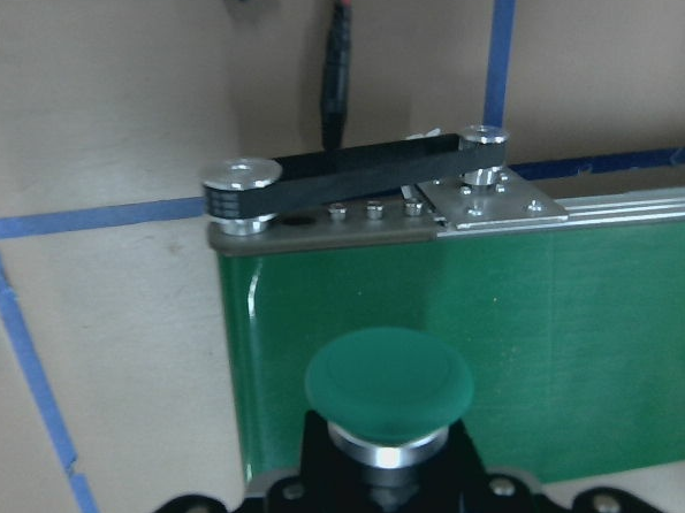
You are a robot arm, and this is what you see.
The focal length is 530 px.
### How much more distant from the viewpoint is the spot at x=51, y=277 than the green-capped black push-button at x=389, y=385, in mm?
115 mm.

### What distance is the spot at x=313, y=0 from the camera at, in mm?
217 mm.

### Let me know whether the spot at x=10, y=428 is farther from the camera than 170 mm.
Yes.

